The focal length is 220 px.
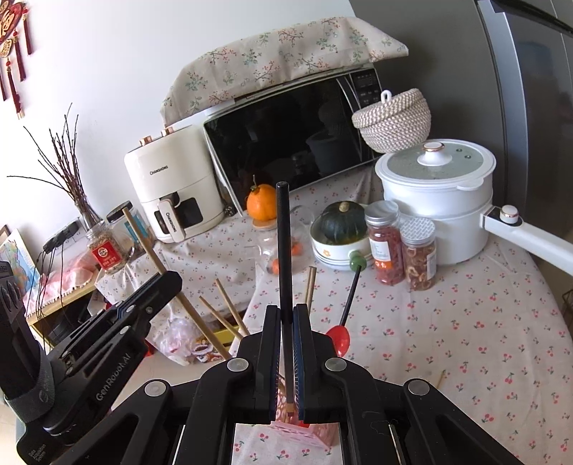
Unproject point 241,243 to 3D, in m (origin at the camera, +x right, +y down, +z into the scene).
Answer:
(-0.129, 0.008, 0.739)

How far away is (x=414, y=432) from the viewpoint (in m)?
0.051

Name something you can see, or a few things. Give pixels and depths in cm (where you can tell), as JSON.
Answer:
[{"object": "pink holder", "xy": [304, 435]}, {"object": "white pot", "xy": [437, 190], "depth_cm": 35.1}, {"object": "cherry-print tablecloth", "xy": [466, 340], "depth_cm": 31.0}, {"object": "black chopstick", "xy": [284, 243], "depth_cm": 12.2}, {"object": "wooden chopstick", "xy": [143, 240]}, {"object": "dark squash", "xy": [338, 224], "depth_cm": 51.5}]

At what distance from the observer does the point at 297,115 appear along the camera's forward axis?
577mm

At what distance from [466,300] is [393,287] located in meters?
0.143

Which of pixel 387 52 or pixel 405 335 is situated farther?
pixel 387 52

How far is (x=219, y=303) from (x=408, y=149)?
2.124ft

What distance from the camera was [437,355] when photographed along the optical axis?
0.315m

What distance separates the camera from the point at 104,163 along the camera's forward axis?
0.765 metres

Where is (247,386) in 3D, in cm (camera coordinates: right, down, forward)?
(-1.2, 4.5, 7.2)

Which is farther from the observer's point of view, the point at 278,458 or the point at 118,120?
the point at 118,120

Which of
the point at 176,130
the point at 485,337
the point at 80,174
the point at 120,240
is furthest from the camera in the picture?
the point at 80,174

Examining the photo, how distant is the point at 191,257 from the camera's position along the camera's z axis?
714mm

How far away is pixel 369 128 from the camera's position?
0.483m

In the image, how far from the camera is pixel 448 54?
1.488 ft

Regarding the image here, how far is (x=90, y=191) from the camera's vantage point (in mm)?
789

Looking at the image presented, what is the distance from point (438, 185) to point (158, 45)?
0.938m

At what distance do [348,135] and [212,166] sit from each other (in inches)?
15.30
